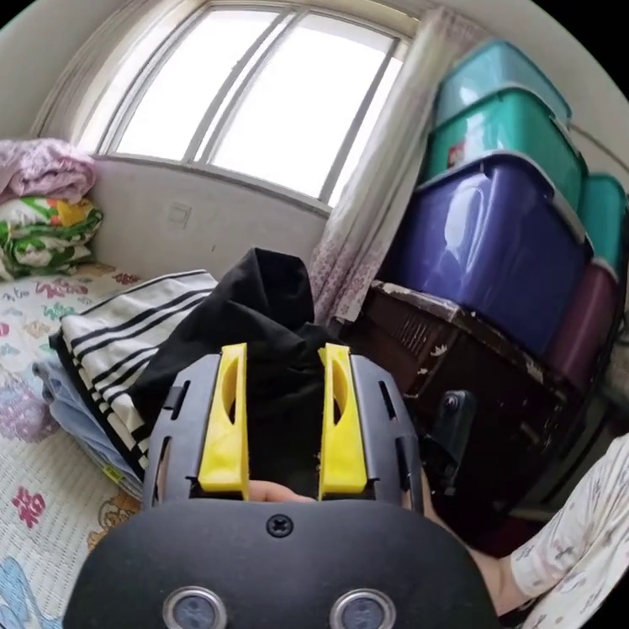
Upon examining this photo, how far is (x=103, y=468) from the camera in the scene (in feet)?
0.763

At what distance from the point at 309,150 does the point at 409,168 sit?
0.766 meters

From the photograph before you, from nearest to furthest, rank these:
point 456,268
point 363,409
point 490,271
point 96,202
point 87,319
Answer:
1. point 363,409
2. point 87,319
3. point 490,271
4. point 456,268
5. point 96,202

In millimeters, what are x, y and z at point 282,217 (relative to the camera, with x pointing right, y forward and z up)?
(-168, 1250, 539)

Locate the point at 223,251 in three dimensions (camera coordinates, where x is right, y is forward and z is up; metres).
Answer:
(-0.502, 1.244, 0.366)

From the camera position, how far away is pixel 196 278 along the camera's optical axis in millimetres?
538

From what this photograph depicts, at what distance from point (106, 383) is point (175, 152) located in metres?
1.801

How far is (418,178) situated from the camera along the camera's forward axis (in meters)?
0.957

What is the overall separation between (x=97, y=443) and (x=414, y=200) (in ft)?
4.242

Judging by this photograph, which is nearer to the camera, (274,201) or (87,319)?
(87,319)

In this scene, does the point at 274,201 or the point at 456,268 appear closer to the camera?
the point at 456,268

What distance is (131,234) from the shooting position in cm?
112.2

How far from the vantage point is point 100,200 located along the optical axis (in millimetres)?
1004

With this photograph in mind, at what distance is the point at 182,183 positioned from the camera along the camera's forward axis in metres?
1.113

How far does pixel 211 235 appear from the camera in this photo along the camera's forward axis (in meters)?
1.211

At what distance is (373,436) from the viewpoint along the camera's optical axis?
0.236 ft

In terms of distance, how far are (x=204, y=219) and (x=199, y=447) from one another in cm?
138.7

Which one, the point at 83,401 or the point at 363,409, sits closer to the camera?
the point at 363,409

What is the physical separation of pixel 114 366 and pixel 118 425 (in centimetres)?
9.7

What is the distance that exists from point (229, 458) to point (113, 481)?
420 millimetres

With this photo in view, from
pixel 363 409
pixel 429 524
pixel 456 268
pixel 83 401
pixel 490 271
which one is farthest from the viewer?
pixel 456 268

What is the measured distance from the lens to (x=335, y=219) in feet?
3.400

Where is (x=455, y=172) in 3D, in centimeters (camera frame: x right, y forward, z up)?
(46.4, 62.9, 46.5)
